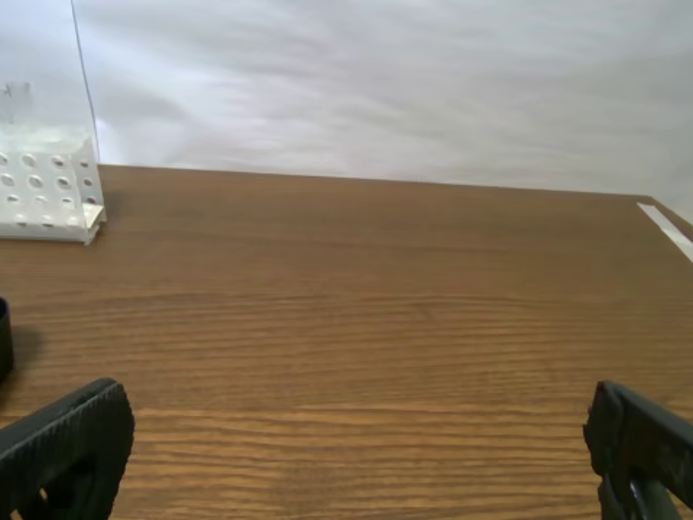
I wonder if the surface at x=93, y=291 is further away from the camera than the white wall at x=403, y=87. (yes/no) no
